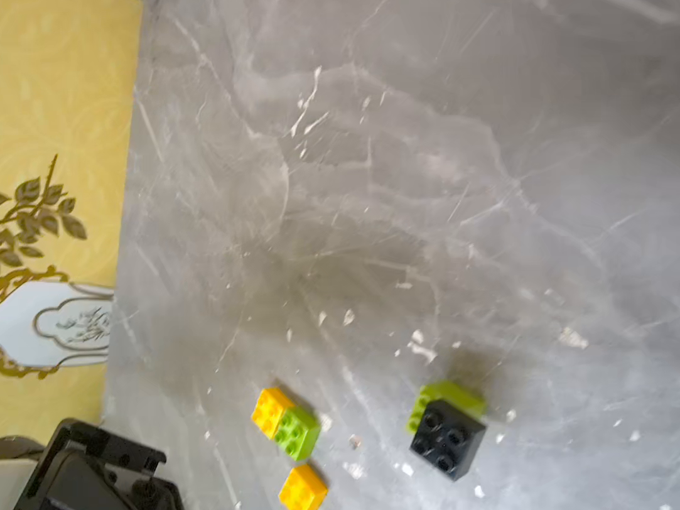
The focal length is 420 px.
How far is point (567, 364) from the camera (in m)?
0.260
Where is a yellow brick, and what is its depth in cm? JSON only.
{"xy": [272, 401], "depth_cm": 39.4}
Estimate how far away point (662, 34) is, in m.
0.238
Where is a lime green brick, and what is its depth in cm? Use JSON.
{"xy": [297, 432], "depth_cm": 36.8}
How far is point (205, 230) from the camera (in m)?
0.503
